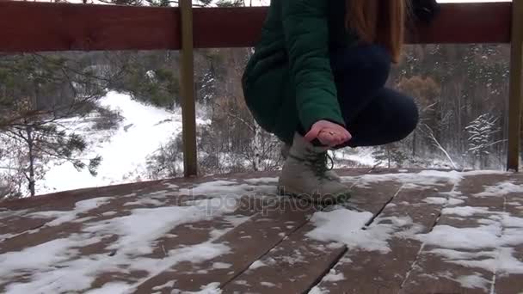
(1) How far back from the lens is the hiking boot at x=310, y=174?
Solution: The hiking boot at x=310, y=174 sits 3.00 m from the camera.
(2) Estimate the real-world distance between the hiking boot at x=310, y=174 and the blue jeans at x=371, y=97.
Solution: Straight-line distance, the hiking boot at x=310, y=174 to the blue jeans at x=371, y=97: 0.34 m.
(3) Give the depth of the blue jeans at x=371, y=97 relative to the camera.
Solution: The camera sees the blue jeans at x=371, y=97 at a depth of 2.99 m.
